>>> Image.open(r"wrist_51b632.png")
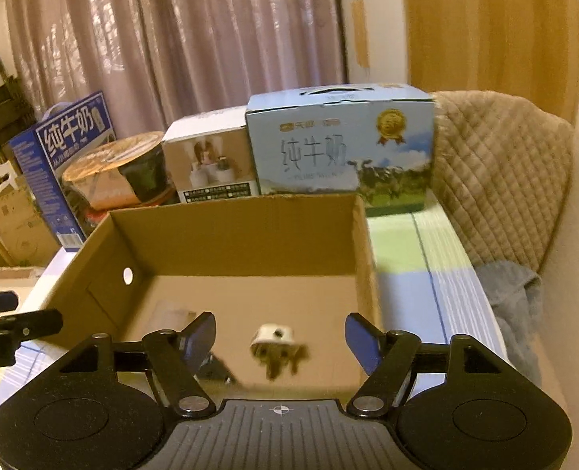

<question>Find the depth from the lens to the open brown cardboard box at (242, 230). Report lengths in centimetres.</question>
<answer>Around 35.9 cm</answer>
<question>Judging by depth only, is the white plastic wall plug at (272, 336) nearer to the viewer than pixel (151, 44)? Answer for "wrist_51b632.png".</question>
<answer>Yep</answer>
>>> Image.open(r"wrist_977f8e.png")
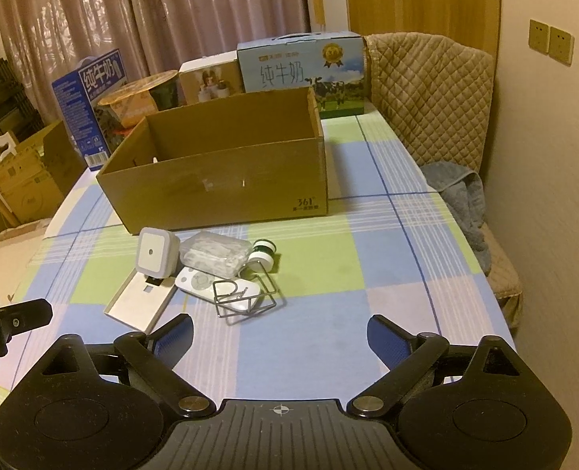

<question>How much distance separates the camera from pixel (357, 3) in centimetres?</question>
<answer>Around 58.0 cm</answer>
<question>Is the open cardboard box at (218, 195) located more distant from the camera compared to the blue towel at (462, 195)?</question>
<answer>Nope</answer>
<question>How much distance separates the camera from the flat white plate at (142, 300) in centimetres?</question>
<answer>Around 36.3 cm</answer>
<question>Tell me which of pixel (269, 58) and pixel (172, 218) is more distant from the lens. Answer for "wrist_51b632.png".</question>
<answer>Pixel (269, 58)</answer>
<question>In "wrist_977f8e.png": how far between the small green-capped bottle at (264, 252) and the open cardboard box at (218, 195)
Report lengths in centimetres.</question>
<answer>Around 11.0 cm</answer>
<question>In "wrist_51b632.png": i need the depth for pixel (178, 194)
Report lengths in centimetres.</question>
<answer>Around 45.7 cm</answer>
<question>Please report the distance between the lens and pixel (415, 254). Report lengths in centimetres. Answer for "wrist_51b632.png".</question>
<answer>Around 41.1 cm</answer>
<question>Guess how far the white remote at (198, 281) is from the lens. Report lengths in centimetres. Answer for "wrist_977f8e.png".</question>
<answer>Around 36.0 cm</answer>
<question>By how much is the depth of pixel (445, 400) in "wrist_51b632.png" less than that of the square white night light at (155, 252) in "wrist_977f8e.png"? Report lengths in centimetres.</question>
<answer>31.5 cm</answer>
